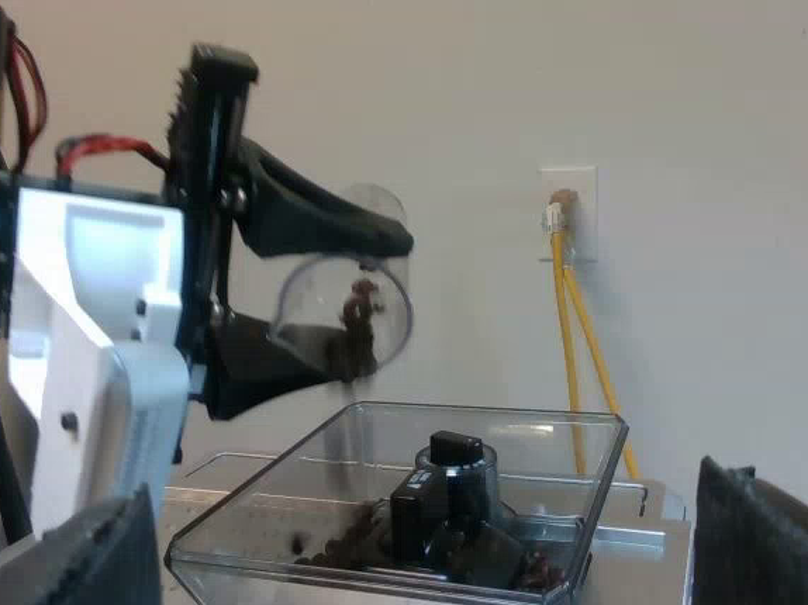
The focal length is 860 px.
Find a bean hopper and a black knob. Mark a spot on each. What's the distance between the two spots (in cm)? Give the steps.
Bean hopper: at (414, 540), depth ≈ 31.8 cm
Black knob: at (452, 449), depth ≈ 33.8 cm
Difference in the image plane ≈ 3.5 cm
Depth difference = 33.8 - 31.8 = 2.0 cm
Distance = √(difference in the image plane² + depth difference²) = √(3.5² + 2.0²) = 4.0 cm
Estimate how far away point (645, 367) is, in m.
1.112
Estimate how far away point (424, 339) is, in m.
1.201
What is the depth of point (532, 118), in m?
1.069
